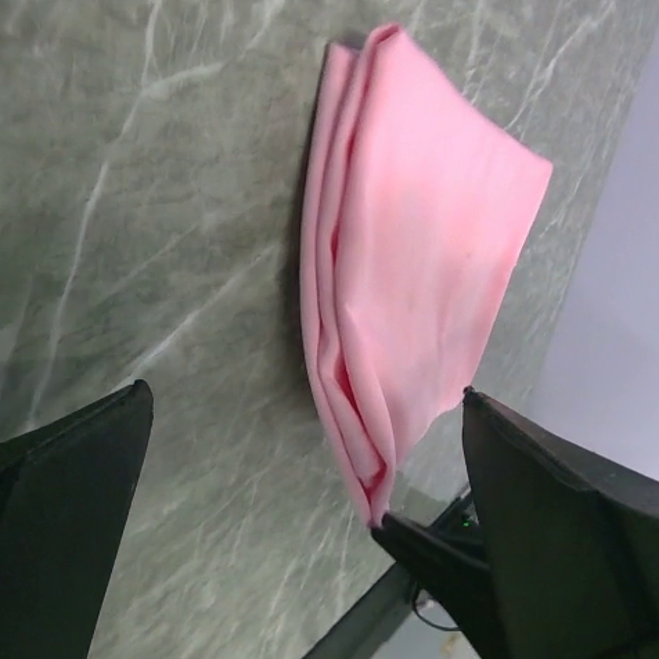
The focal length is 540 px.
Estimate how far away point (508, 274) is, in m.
0.406
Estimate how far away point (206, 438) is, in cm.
21.6
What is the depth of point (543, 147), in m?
0.438
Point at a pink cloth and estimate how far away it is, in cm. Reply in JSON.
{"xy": [421, 201], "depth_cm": 25.6}
